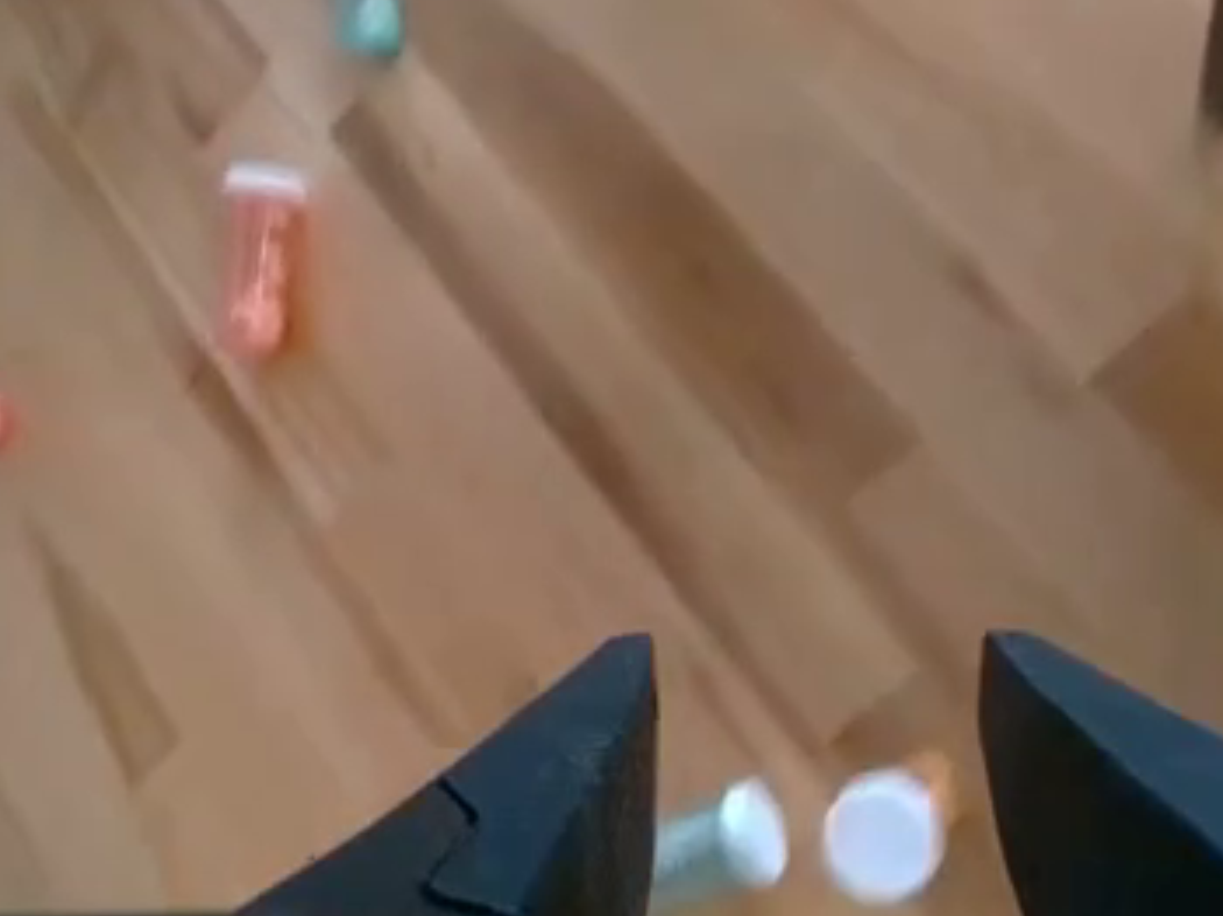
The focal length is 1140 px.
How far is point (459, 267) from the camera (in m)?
0.39
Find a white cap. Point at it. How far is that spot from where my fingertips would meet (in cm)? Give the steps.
Where the fingertips would meet: at (839, 678), depth ≈ 10.9 cm
White cap: at (882, 826), depth ≈ 26.3 cm
Forward = object depth - fingertip depth = 26.3 - 10.9 = 15.4 cm
Right of the fingertips ≈ 2.5 cm
Down from the fingertips ≈ 6.1 cm
Straight-line distance = √(forward² + right² + down²) = √(15.4² + 2.5² + 6.1²) = 16.8 cm
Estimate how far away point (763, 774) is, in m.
0.34
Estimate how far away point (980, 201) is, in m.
0.33
